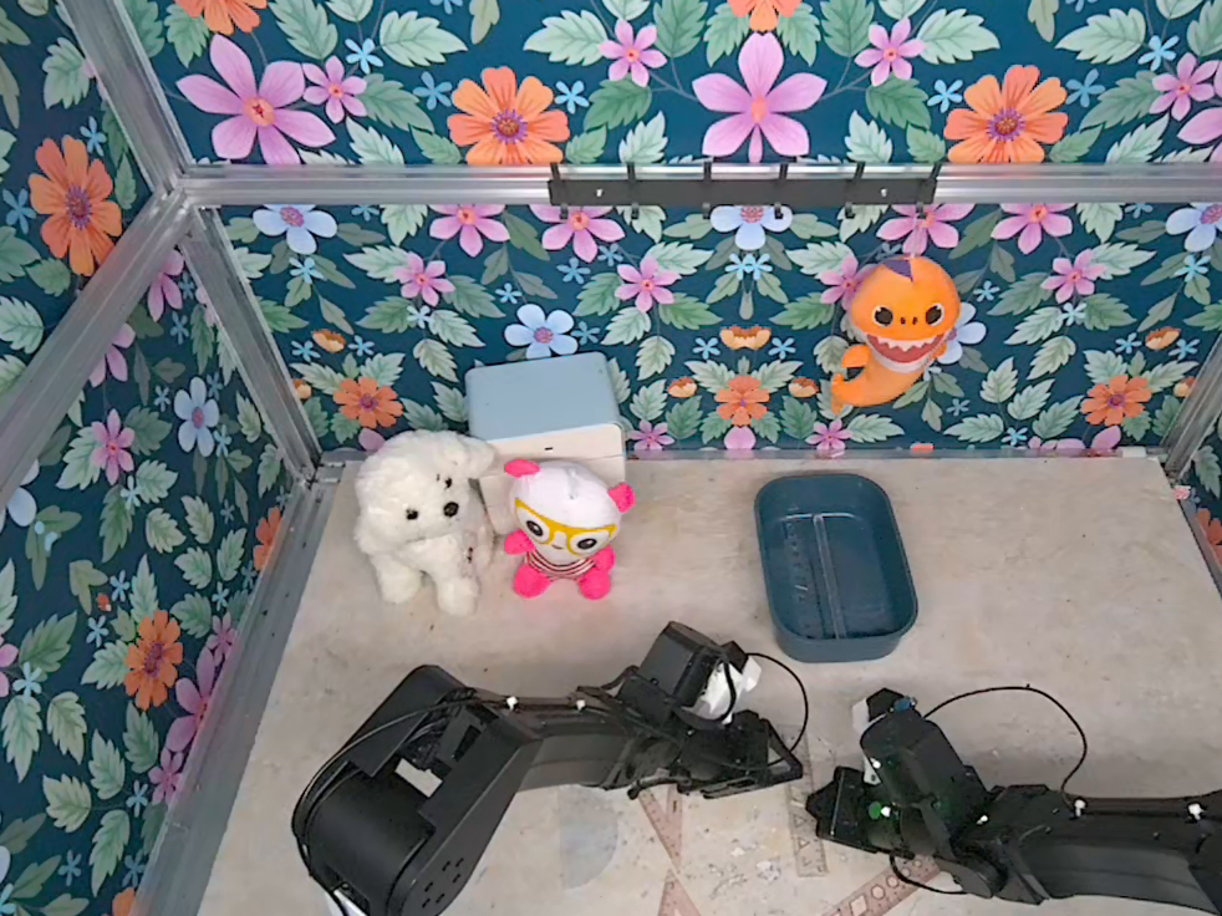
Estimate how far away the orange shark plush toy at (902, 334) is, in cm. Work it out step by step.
Edges: (855, 328), (949, 340)
Physical size: about 10.5 cm
Size in the image = sqrt((949 - 855)^2 + (340 - 328)^2) = 95 px
Focal length: about 910 px
Depth = focal length * physical size / size in the image = 910 * 10.5 / 95 = 100.6 cm
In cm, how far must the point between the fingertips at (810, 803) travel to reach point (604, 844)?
21.0
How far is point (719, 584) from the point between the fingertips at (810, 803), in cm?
29.2
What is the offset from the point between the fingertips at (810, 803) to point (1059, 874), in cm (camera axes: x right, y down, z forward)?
13.1, -3.8, -29.6
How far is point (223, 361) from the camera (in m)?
1.084
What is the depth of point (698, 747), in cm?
82.7
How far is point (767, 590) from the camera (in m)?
1.021
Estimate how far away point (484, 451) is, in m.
1.003
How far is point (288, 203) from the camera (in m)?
0.988
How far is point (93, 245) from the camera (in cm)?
85.3
